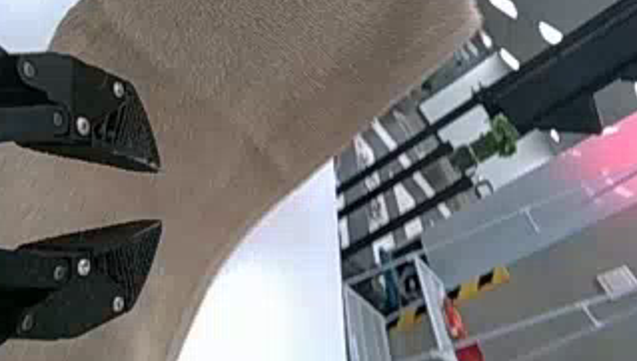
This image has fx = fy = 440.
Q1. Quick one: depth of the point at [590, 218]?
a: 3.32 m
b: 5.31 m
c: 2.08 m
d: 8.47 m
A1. c

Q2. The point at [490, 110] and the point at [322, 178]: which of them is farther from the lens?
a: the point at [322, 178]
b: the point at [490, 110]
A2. b

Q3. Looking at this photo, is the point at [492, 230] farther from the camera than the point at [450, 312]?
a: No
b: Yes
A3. b

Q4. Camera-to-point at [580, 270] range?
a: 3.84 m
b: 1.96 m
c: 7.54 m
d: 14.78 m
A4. b

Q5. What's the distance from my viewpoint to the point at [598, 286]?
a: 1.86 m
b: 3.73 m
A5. a

